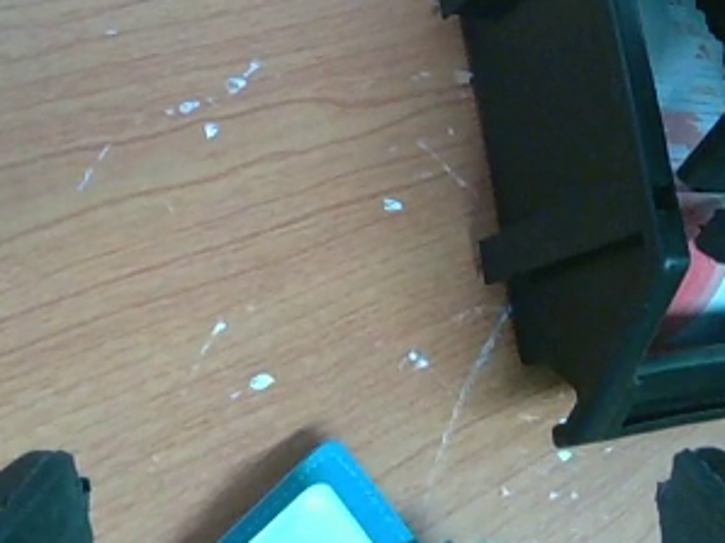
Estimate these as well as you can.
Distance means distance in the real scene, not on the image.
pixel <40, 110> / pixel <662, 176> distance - 16.0 centimeters.
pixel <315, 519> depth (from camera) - 24.0 centimeters.
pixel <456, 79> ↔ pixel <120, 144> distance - 11.5 centimeters.
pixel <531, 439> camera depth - 29.3 centimeters.
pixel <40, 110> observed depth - 24.6 centimeters.
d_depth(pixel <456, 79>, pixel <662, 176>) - 7.8 centimeters.
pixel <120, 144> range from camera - 25.4 centimeters.
